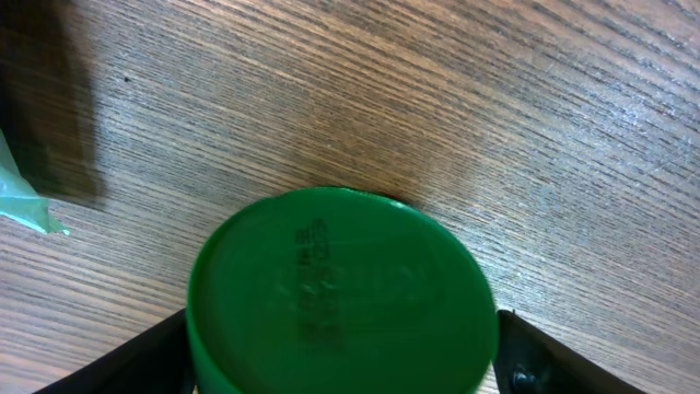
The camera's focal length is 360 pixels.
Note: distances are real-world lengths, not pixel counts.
The spot at pixel (310, 79) and the spot at pixel (491, 339) sit about 7.5 cm from each other.
The spot at pixel (438, 251) appears at a camera distance of 9.0 cm.
The camera is separated from the spot at pixel (540, 221) by 10.8 cm.
